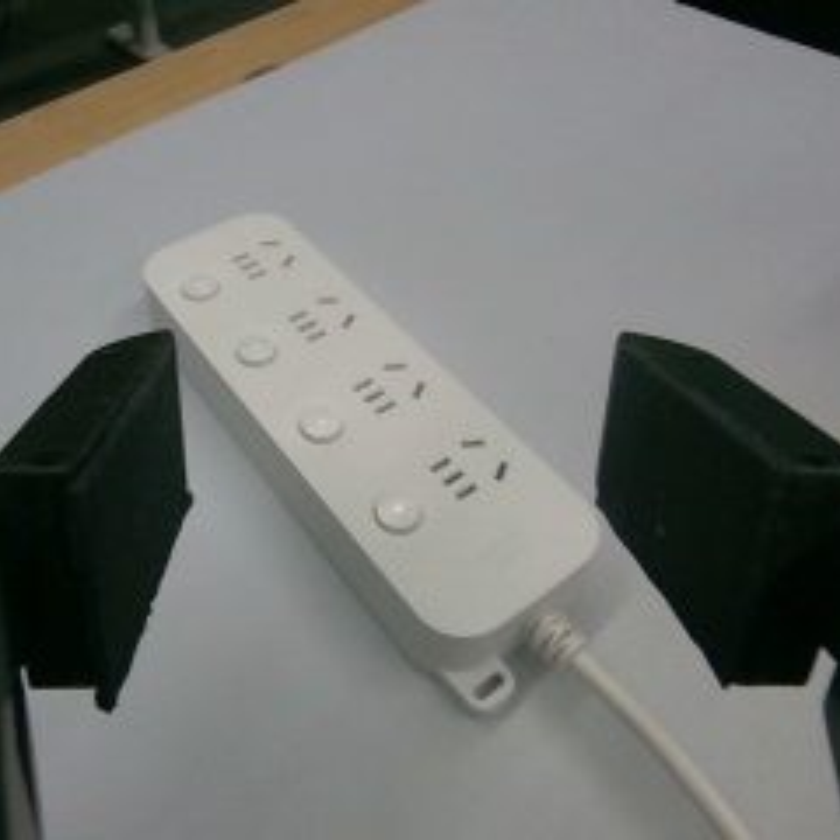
How wide is the power strip at (442, 516), so I know how far to open the claw?
Answer:
7.2 cm
Need depth of the power strip at (442, 516) from the camera.
Answer:
23.5 cm
